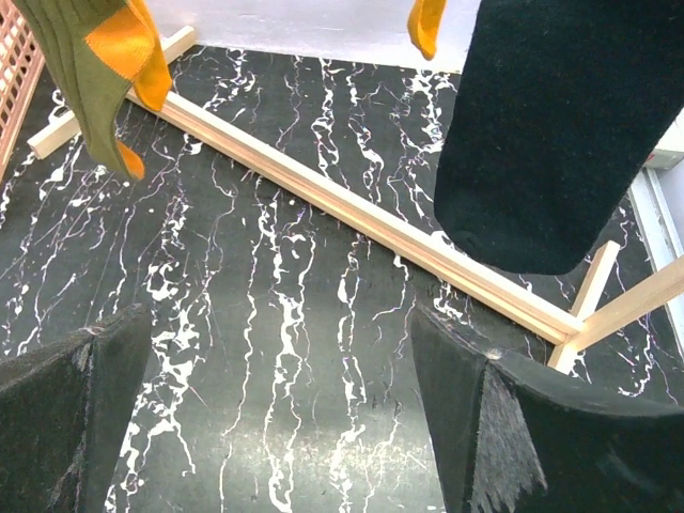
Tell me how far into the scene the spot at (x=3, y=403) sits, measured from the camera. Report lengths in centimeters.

about 7.1 centimeters

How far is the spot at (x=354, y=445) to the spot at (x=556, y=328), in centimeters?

about 22.6 centimeters

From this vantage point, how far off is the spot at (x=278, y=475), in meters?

about 0.382 meters

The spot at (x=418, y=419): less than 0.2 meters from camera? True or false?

false

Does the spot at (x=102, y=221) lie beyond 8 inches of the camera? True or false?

true

